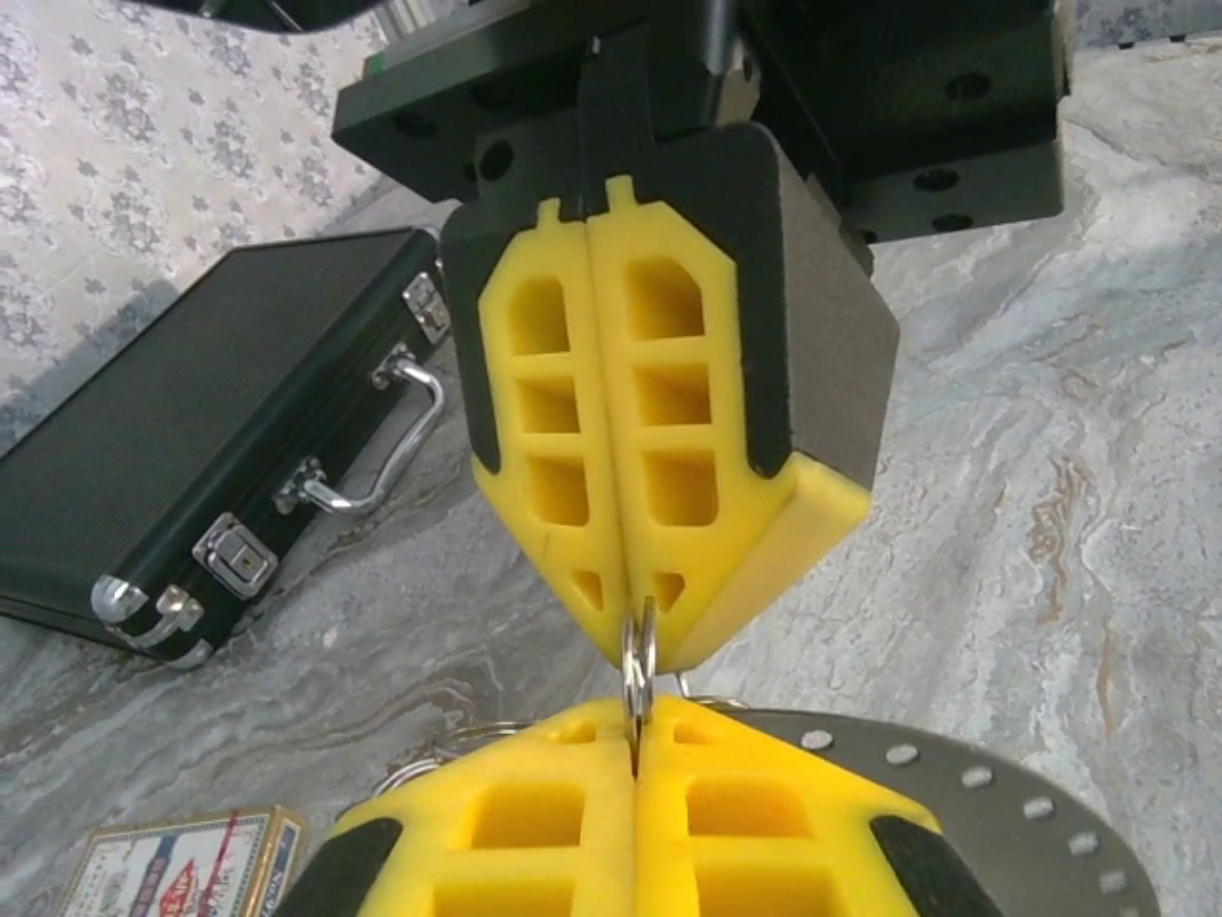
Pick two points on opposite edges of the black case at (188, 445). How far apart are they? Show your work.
Physical size ≈ 28.9 cm
Edges: (57, 629), (337, 237)
Size in the image = √((337 − 57)² + (629 − 237)²) = 482 px
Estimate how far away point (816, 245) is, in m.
0.089
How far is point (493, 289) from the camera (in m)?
0.103
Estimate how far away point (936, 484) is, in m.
0.305
